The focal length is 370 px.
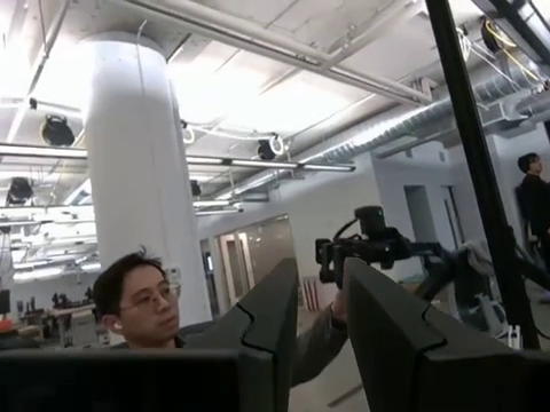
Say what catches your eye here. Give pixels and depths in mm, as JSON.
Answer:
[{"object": "person", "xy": [144, 303], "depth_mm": 849}]

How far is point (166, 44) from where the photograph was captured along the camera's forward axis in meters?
3.200

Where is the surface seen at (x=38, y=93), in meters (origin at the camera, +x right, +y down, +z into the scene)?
(-2.071, -0.990, 3.323)

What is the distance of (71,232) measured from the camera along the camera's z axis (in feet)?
18.900

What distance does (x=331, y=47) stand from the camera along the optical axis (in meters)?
3.458

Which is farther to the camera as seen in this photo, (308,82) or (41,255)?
(41,255)

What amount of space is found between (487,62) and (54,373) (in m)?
4.726

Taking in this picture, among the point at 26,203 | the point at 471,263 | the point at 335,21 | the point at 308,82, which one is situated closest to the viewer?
the point at 471,263

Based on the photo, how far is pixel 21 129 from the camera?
370.4 centimetres

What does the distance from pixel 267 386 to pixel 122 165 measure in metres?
3.001

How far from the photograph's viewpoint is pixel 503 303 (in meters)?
0.677

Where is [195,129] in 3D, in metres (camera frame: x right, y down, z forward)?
(-0.997, -0.959, 4.720)

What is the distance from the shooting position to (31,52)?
8.946 feet

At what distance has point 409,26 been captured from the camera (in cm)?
333.8

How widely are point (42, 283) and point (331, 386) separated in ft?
15.011

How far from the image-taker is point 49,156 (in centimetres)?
349.8

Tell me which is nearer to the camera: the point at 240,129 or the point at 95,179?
the point at 95,179

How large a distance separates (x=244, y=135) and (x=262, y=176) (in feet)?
3.825
